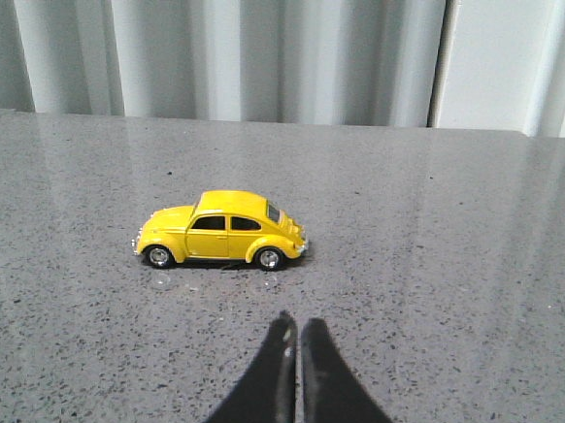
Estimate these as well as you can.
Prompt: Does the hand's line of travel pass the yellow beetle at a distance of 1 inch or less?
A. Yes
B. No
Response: B.

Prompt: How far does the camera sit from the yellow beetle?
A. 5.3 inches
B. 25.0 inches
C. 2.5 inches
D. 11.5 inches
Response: D.

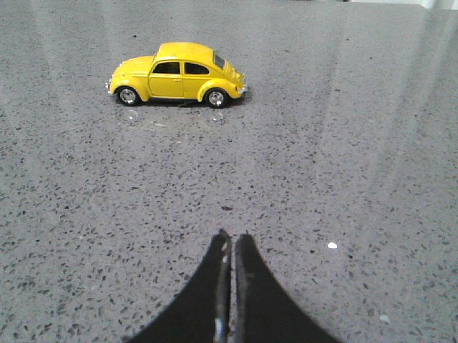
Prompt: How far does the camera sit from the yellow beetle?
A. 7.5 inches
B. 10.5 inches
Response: B.

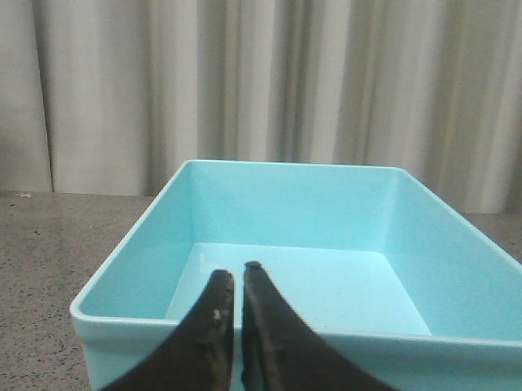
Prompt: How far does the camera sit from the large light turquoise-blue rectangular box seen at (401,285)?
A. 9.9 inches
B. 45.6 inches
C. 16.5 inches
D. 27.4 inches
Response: C.

